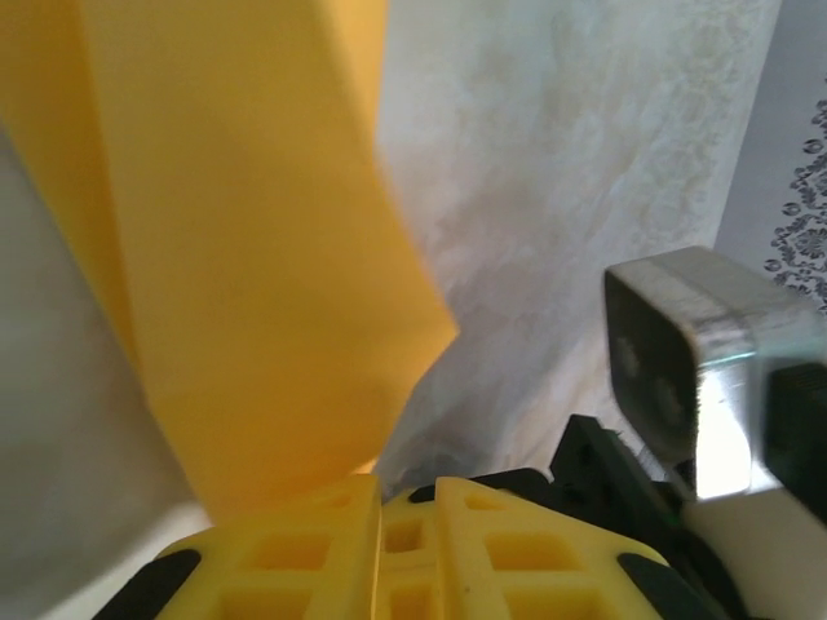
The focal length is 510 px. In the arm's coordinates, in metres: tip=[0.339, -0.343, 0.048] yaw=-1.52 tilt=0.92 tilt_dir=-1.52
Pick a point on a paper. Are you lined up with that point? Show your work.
Paper: pixel (260, 258)
Spot straight below the gripper: (300, 435)
Offset right in the picture ≈ -0.005 m
Offset up in the picture ≈ 0.042 m
Picture right, in the arm's axes = (cos(yaw), sin(yaw)) = (cos(-1.52), sin(-1.52)) = (0.051, -0.999)
Picture up, in the arm's axes = (-sin(yaw), cos(yaw)) = (0.999, 0.051)
Move = offset right × picture right + offset up × picture up = -0.005 × (0.051, -0.999) + 0.042 × (0.999, 0.051) = (0.042, 0.007) m
Goal = tip + move = (0.339, -0.343) + (0.042, 0.007) = (0.381, -0.336) m
Distance to move = √(0.042² + 0.007²) = 0.043 m
Lined up (within 0.02 m)? 0.043 ≥ 0.02, so no
